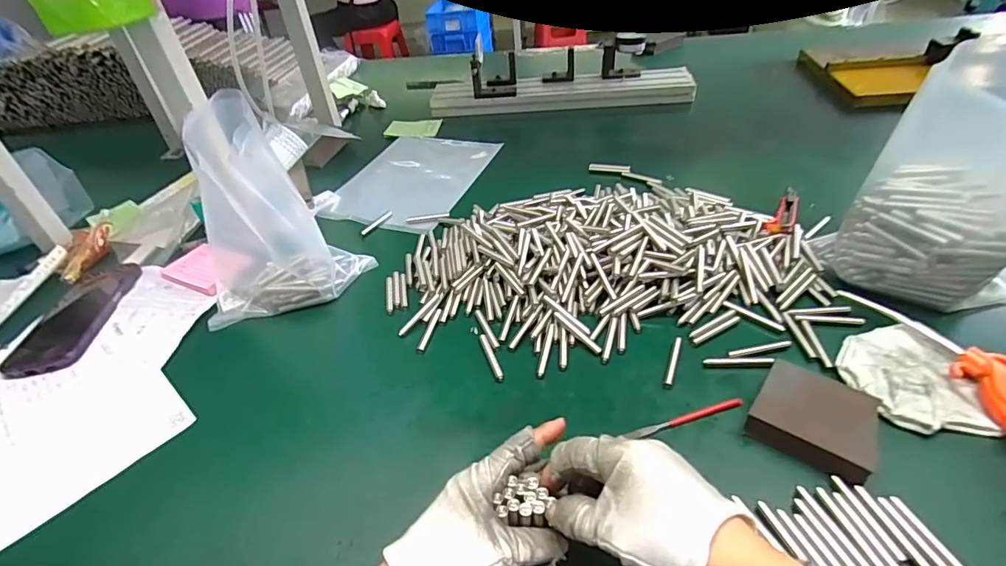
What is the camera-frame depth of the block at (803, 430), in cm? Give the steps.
Opposite edges: (755, 397), (879, 456)
Physical size parallel to the image plane ≈ 10.3 cm
Size in pixels = √((879 − 755)² + (456 − 397)²) = 137 px
Focal length ≈ 500 px
Distance = focal length × physical size / size in pixels = 500 × 10.3 / 137 = 37.6 cm
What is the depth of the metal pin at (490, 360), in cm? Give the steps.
Opposite edges: (481, 333), (501, 382)
Physical size parallel to the image plane ≈ 5.0 cm
Size in pixels = √((501 − 481)² + (382 − 333)²) = 53 px
Distance = focal length × physical size / size in pixels = 500 × 5.0 / 53 = 47.2 cm
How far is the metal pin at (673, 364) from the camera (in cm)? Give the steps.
Opposite edges: (680, 336), (666, 387)
Physical size parallel to the image plane ≈ 4.7 cm
Size in pixels = √((680 − 666)² + (387 − 336)²) = 53 px
Distance = focal length × physical size / size in pixels = 500 × 4.7 / 53 = 44.3 cm
